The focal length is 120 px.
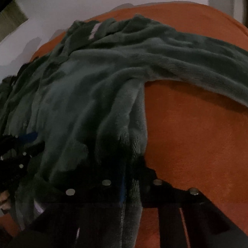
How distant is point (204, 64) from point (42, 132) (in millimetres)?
313

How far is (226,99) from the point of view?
0.11 m

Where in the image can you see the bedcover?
(208,152)

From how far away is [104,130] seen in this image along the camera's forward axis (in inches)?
5.26

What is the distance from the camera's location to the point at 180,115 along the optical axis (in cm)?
13.2

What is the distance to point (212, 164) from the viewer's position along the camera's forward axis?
9.8 centimetres

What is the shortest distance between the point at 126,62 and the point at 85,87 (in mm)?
75

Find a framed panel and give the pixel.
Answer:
(4, 24)

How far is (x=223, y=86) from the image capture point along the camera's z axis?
4.27 inches

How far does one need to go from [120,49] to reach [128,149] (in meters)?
0.18

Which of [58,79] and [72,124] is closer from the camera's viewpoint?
[72,124]

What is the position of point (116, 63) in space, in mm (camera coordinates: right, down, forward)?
(-14, -99, 174)

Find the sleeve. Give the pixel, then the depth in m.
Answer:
(218, 67), 0.119 m

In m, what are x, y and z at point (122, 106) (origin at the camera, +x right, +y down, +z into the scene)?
(-0.001, -0.021, 0.134)

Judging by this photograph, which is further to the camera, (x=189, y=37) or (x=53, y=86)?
(x=53, y=86)

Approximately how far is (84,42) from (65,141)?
0.791ft

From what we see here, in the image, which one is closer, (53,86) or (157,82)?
(157,82)

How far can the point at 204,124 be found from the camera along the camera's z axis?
11.7cm

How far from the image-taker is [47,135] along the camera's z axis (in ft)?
0.60

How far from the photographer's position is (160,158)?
121 mm
